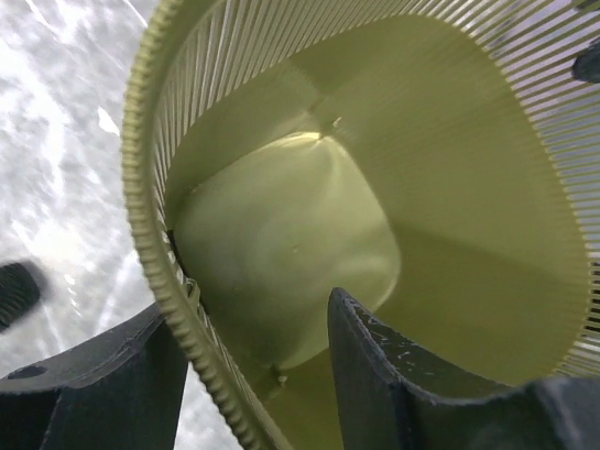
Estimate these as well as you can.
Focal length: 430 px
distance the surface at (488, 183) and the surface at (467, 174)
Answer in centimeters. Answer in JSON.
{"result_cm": 1.6}
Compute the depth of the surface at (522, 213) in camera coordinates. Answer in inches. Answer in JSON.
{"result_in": 11.4}
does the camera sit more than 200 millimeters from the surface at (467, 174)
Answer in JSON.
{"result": true}
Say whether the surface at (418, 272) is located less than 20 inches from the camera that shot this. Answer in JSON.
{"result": true}
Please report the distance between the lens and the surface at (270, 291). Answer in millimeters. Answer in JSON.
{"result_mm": 395}
